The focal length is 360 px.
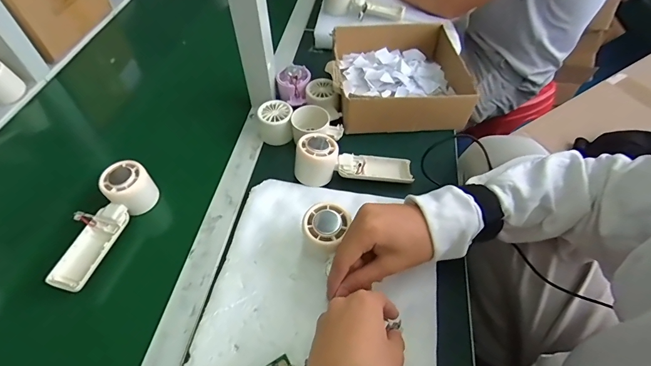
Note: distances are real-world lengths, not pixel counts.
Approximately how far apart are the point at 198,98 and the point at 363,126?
1.354 ft

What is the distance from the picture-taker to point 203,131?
80.3cm

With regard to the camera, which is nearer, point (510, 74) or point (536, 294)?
point (536, 294)

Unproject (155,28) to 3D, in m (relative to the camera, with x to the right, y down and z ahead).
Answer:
(-0.490, -0.445, 1.033)

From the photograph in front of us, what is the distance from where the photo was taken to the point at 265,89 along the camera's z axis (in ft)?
1.87

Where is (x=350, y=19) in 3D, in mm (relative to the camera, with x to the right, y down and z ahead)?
(50, -324, 711)

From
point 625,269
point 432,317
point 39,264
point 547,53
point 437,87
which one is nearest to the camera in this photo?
point 625,269

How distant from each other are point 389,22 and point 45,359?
882mm

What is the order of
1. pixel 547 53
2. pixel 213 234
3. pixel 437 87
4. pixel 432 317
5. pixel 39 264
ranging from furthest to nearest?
pixel 547 53 > pixel 39 264 > pixel 437 87 > pixel 213 234 > pixel 432 317

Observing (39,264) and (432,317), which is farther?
(39,264)

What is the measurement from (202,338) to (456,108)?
0.45 meters

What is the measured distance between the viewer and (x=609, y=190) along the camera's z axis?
0.35m

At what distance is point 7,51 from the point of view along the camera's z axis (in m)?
0.60

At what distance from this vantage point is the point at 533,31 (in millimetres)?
814

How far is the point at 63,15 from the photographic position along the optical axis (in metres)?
0.68

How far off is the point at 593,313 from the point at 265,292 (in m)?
0.38

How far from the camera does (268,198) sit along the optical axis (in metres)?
0.48

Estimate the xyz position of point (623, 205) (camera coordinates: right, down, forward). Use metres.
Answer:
(0.277, 0.021, 0.333)

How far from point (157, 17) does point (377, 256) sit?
1.00 meters

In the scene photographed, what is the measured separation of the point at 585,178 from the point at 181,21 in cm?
107.4

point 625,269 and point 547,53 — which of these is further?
point 547,53

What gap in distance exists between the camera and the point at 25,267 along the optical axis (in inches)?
26.23

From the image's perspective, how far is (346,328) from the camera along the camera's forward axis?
11.44 inches
